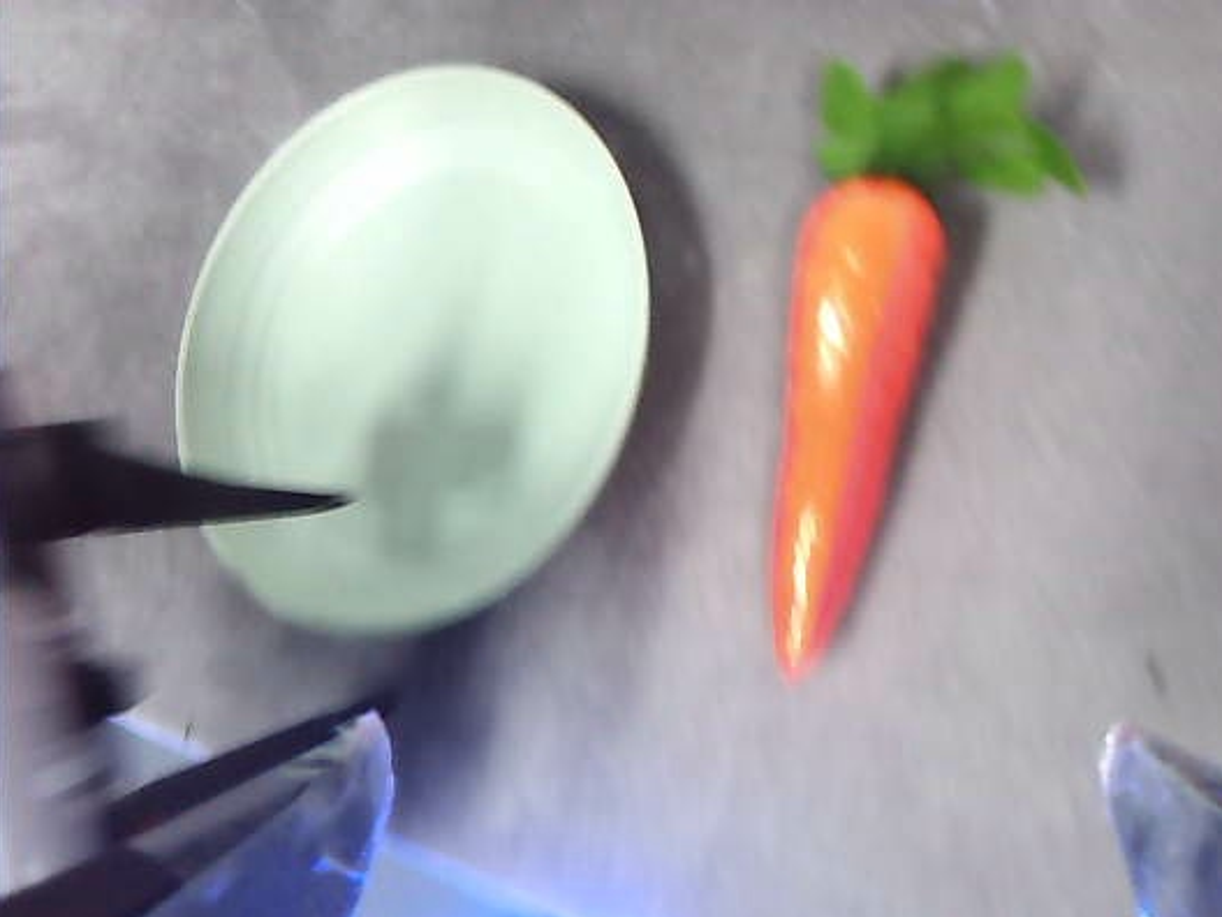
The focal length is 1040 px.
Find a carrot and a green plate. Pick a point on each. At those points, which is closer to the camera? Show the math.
Carrot: at (845, 394), depth ≈ 29.4 cm
Green plate: at (413, 325), depth ≈ 39.2 cm
Compare the depths: 29.4 < 39.2
Answer: carrot
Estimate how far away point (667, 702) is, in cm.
33.4
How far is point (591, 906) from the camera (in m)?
0.333
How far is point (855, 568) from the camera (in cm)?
30.7
